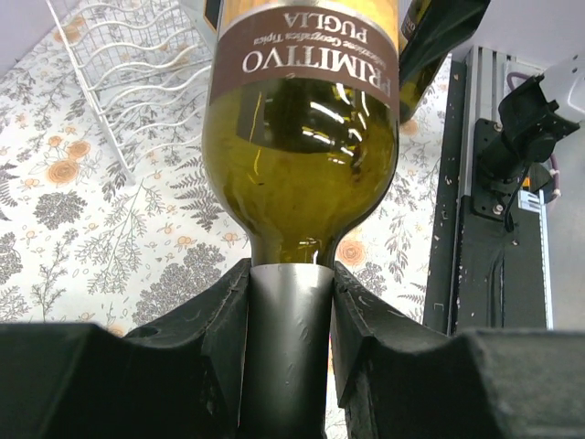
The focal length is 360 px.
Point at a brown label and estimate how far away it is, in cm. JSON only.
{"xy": [285, 41], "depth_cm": 11.3}
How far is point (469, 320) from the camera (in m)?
0.456
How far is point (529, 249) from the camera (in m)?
0.511
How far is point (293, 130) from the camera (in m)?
0.111
